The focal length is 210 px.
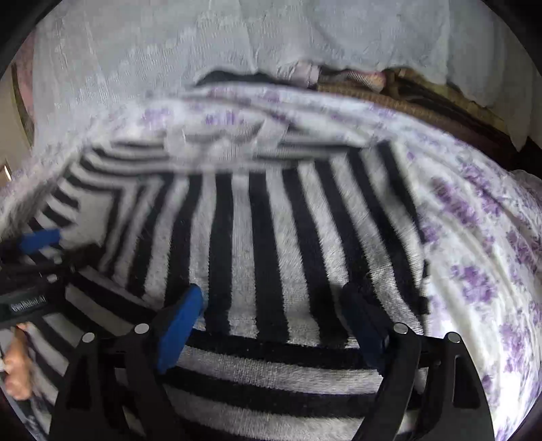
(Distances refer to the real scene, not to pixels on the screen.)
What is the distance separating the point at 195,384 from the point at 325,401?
0.210ft

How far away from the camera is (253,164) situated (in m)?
0.194

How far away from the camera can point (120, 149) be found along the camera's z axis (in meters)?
0.219

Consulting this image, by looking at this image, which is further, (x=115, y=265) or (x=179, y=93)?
(x=179, y=93)

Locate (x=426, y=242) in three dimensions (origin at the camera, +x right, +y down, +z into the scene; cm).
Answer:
(13.4, 1.0, 14.5)

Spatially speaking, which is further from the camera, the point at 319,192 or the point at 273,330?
the point at 319,192

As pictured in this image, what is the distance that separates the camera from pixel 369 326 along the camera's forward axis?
0.243ft

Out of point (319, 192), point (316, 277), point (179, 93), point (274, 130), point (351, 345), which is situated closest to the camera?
point (351, 345)

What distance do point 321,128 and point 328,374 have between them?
242 mm

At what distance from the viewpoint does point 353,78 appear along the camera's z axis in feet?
1.152

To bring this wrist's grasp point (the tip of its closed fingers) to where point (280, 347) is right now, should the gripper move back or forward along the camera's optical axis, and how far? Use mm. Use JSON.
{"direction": "back", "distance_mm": 37}

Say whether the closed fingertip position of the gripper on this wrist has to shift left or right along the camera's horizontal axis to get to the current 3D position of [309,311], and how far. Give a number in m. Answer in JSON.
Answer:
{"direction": "right", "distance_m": 0.019}

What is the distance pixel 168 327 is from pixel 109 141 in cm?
34.9

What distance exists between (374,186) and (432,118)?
43.7cm

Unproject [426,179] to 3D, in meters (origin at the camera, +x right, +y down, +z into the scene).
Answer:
(0.165, -0.054, 0.173)

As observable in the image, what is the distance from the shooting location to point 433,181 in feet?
0.556

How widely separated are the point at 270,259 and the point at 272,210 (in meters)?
0.040

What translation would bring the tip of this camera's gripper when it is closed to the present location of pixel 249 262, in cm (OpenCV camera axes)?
(-1.5, -1.7, -0.3)

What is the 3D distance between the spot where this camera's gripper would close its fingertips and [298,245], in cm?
3.1

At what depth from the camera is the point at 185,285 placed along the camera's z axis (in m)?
0.114

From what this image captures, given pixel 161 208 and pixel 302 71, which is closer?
pixel 161 208

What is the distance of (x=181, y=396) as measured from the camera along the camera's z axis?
0.071 m

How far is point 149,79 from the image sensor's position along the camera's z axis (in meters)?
0.394

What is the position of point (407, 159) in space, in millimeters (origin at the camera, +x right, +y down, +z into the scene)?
(117, -62, 145)

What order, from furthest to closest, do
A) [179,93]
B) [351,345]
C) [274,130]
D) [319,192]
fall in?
1. [179,93]
2. [274,130]
3. [319,192]
4. [351,345]

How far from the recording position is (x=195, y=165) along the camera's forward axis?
196mm

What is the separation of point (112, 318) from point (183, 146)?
20.5cm
